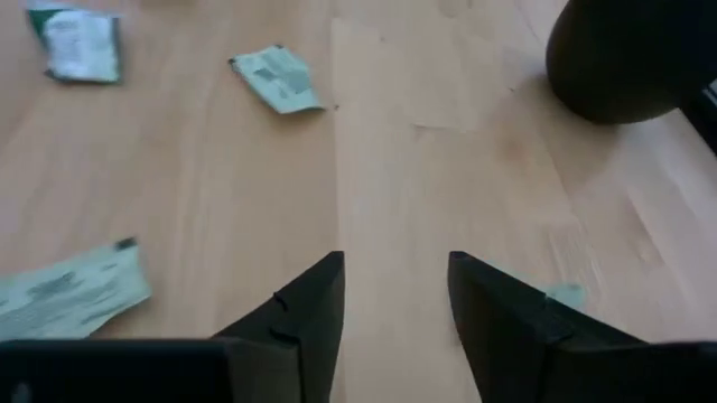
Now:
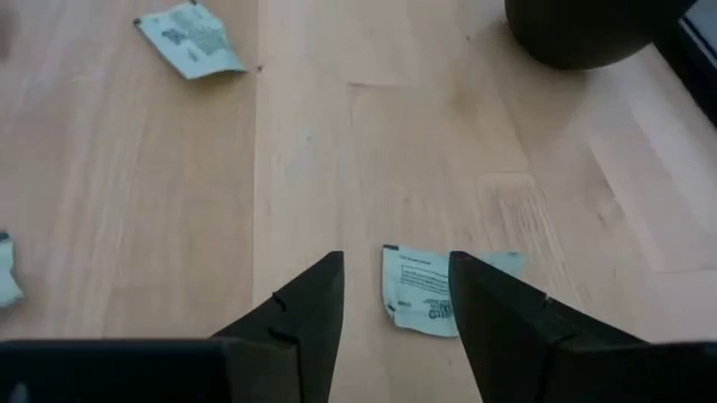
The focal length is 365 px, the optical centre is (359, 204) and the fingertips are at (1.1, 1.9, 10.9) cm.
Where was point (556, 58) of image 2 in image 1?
[591, 113]
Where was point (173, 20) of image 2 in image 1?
[264, 61]
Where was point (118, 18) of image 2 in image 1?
[216, 56]
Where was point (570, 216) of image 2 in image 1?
[614, 256]
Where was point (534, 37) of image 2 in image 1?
[571, 91]
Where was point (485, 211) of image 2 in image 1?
[537, 247]
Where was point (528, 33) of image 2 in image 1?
[565, 86]
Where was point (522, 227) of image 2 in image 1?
[571, 264]
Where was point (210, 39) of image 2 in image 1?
[296, 79]
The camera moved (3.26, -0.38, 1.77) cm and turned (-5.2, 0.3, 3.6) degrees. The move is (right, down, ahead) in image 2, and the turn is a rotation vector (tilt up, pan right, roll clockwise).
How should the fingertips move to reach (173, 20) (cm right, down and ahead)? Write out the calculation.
Match in image 1: (264, 61)
Lens distortion: small
Without the rotation = (264, 61) rotated by (5.2, -0.3, -3.6) degrees = (248, 28)
Shift in x = 248 - 173 = 75 px
Pixels from centre = 248 - 359 = -111 px
Depth = (focal length × move right - pixels from centre × move ahead) / shift = (365 × 3.26 - (-111) × 1.77) / 75 = (1189.9 - (-196.47)) / 75 = 1386.37 / 75 = 18.5 cm
Right of the camera ≈ -9.6 cm
Down from the camera ≈ -9.4 cm
Offset = (right, down, depth) - fingertips = (-9.6, -9.4, 18.5) - (1.1, 1.9, 10.9) = (-10.7, -11.3, 7.6) cm
Would closing now pinch that exact spot? no
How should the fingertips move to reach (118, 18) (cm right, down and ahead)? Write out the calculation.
Match in image 1: (216, 56)
Lens distortion: small
Without the rotation = (216, 56) rotated by (5.2, -0.3, -3.6) degrees = (197, 25)
Shift in x = 197 - 118 = 79 px
Pixels from centre = 197 - 359 = -162 px
Depth = (focal length × move right - pixels from centre × move ahead) / shift = (365 × 3.26 - (-162) × 1.77) / 79 = (1189.9 - (-286.74)) / 79 = 1476.64 / 79 = 18.7 cm
Right of the camera ≈ -12.6 cm
Down from the camera ≈ -9.6 cm
Offset = (right, down, depth) - fingertips = (-12.6, -9.6, 18.7) - (1.1, 1.9, 10.9) = (-13.7, -11.5, 7.8) cm
Would closing now pinch that exact spot? no
